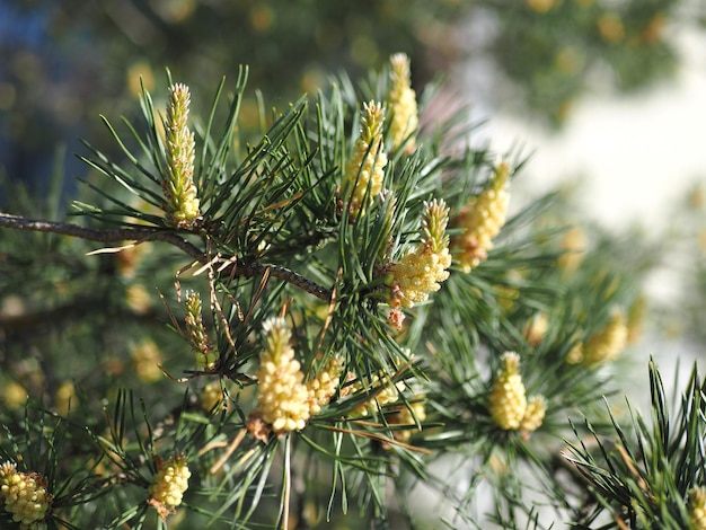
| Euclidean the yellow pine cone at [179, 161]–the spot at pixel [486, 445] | 0.171 metres |
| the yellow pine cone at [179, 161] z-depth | 0.345 metres |
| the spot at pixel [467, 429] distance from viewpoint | 0.421 metres |
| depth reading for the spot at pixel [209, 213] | 0.362 metres |
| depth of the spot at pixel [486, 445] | 0.418 metres |
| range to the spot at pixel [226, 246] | 0.361 metres |
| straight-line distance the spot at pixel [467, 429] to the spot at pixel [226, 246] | 0.131 metres |
